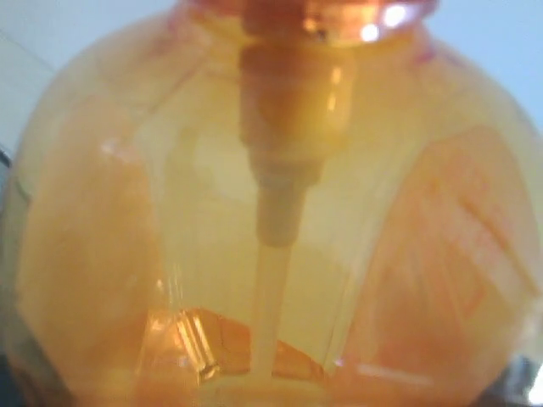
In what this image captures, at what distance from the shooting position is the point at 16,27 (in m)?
0.416

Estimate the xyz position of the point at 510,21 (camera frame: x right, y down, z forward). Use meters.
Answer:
(0.185, -0.126, 0.325)

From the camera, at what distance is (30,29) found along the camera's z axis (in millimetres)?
414

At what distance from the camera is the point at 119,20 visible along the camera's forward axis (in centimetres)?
39.0

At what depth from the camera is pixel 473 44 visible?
0.339m

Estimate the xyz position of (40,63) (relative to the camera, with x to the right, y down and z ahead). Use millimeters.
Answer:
(-235, -125, 432)

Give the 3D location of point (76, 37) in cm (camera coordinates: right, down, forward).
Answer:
(-18.7, -14.2, 40.8)

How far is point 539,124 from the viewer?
13.80 inches

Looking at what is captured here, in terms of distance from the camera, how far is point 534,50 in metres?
0.332

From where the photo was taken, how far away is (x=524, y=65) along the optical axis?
0.338 m

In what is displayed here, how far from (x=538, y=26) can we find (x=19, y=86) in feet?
1.456

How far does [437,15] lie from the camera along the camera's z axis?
1.089 ft

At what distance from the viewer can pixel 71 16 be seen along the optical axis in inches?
15.69
